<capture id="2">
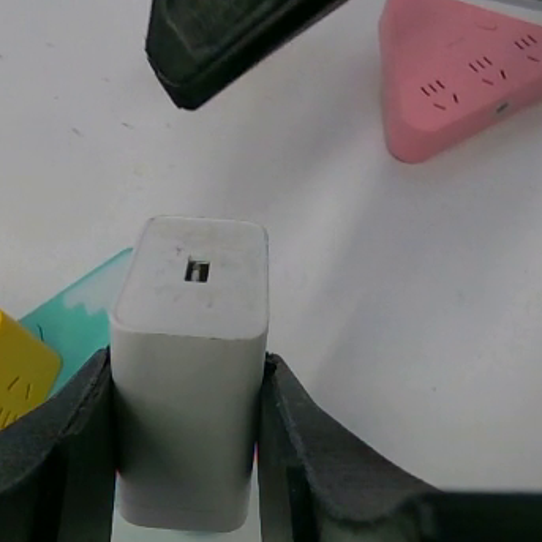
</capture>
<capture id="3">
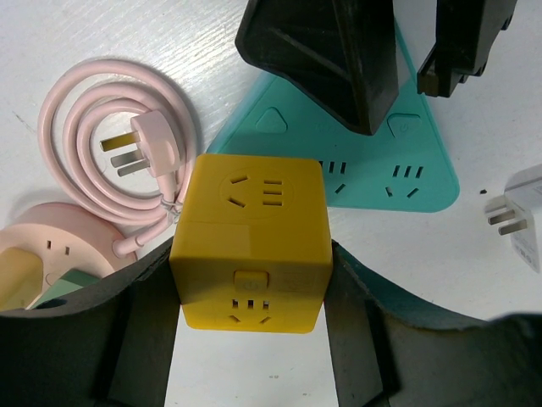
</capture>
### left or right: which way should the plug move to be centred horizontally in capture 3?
Left.

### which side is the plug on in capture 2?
Left.

